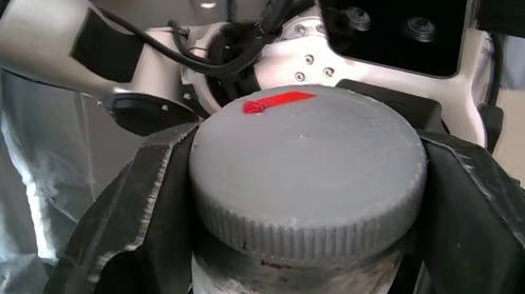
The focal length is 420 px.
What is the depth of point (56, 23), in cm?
24.6
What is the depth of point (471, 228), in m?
0.068
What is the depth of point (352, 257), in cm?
7.2
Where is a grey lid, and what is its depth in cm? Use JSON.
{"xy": [308, 182], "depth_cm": 7.7}
